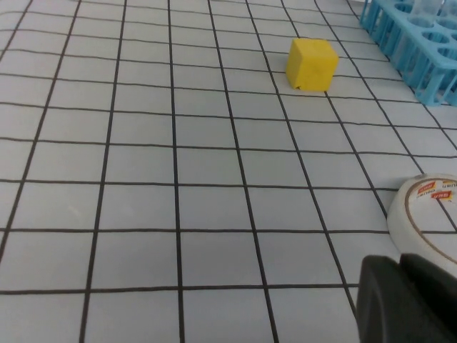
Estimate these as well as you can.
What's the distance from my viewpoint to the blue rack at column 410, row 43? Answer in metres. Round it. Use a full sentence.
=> The estimated depth of the blue rack at column 410, row 43 from the camera is 0.47 m.
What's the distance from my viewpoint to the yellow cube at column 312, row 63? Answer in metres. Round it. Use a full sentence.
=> The estimated depth of the yellow cube at column 312, row 63 from the camera is 0.42 m.
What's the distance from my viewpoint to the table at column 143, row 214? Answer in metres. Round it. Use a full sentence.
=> The estimated depth of the table at column 143, row 214 from the camera is 0.29 m.
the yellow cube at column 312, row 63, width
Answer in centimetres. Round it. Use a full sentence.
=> A gripper closing on the yellow cube at column 312, row 63 needs an opening of about 5 cm.
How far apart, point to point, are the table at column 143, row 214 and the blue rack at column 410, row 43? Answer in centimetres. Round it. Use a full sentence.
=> A straight line from the table at column 143, row 214 to the blue rack at column 410, row 43 would be 35 cm long.
